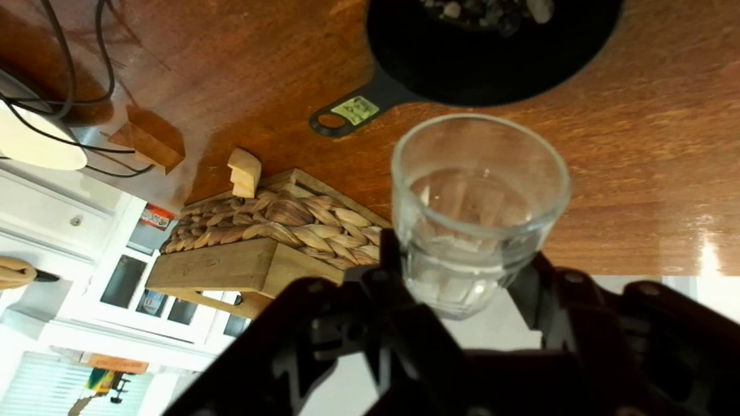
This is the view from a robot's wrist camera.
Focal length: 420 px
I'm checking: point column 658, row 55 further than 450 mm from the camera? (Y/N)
N
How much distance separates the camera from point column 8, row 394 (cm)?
approximately 151.0 cm
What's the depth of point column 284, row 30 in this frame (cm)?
approximately 23.2 cm
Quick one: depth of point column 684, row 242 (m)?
approximately 0.349 m
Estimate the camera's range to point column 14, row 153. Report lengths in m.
approximately 0.463 m
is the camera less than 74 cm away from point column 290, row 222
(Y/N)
Y
